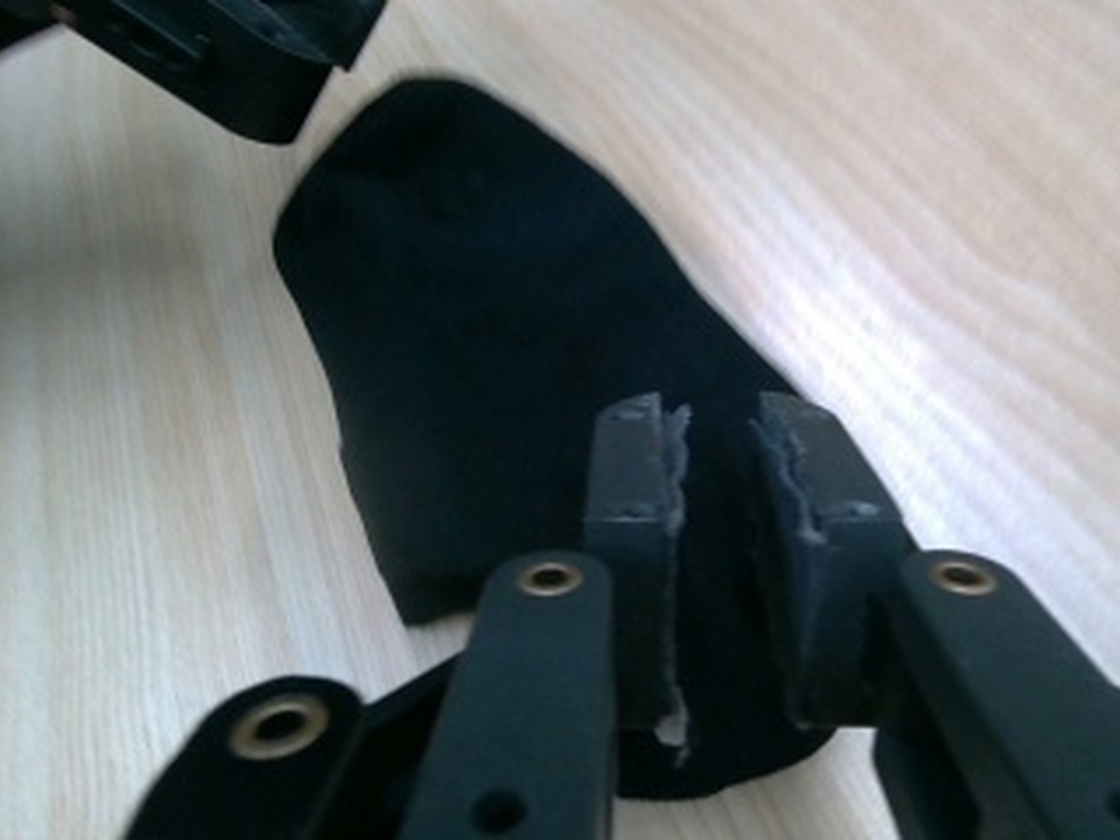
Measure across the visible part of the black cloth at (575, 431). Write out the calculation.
Actual size ≈ 9.6 cm
Edge pixels: (358, 501), (771, 369)
Apparent size = √((771 - 358)² + (501 - 369)²) = 434 px
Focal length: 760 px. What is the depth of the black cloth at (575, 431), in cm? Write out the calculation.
Depth = focal length × actual size / apparent size = 760 × 9.6 / 434 = 16.8 cm
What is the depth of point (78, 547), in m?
0.182
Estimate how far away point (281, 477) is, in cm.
18.0
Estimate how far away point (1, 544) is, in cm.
18.6
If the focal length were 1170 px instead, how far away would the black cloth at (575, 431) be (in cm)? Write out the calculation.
Depth = focal length × actual size / apparent size = 1170 × 9.6 / 434 = 25.9 cm
